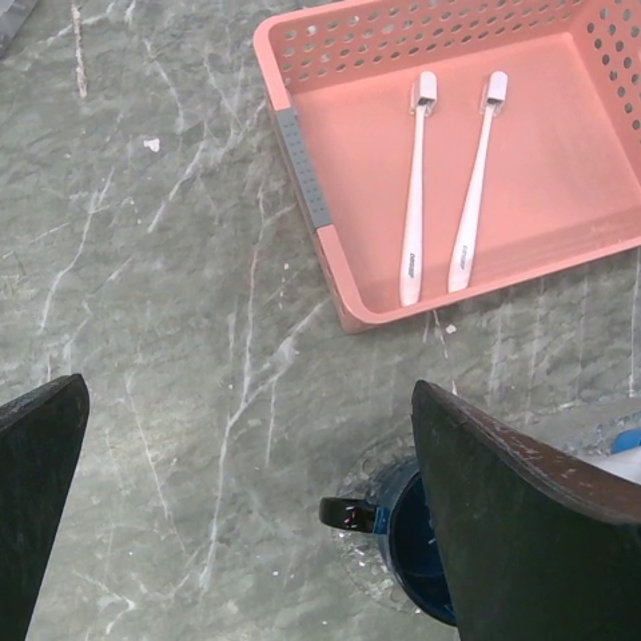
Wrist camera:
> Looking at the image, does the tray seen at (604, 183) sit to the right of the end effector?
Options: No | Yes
Yes
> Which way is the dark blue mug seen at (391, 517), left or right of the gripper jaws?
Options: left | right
right
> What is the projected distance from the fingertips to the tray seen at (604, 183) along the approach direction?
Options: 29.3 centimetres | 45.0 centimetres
29.3 centimetres
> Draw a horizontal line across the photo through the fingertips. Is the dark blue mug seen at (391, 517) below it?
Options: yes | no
yes
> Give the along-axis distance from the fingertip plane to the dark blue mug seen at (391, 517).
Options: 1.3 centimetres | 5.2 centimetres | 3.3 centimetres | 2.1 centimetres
3.3 centimetres
